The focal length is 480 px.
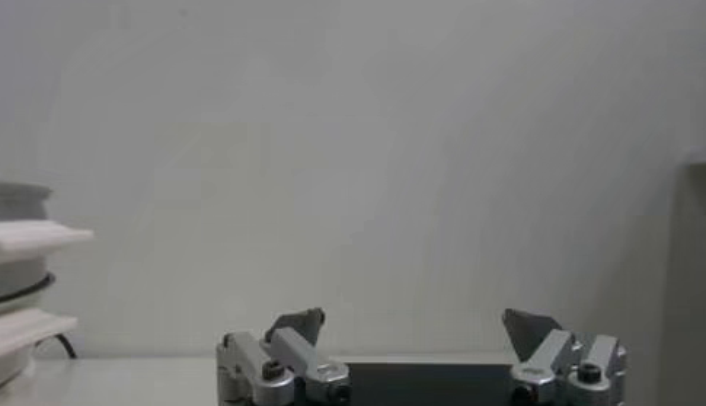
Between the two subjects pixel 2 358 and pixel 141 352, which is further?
pixel 141 352

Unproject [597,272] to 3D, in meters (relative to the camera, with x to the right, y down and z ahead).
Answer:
(0.361, 0.103, 0.673)

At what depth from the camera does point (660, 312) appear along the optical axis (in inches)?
26.56

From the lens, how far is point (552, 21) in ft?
2.177

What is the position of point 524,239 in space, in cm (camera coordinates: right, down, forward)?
(24.9, 5.2, 67.1)

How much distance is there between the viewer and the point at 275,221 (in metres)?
0.670

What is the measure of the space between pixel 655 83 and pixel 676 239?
23.4 cm

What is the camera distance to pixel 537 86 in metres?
0.666

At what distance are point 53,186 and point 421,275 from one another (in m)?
0.513

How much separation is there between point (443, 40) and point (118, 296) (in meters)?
0.570

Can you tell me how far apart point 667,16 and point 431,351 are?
602mm

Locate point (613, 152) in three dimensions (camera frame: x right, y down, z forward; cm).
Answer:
(38.3, -7.5, 66.9)

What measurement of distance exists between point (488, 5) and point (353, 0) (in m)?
0.192

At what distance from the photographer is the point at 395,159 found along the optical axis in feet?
2.192

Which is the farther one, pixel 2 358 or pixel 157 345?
pixel 157 345

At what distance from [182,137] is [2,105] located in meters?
0.239

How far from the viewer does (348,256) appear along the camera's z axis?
671mm

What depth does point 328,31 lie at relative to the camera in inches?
26.12

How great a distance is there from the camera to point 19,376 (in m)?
0.356

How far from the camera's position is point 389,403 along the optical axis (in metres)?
0.143
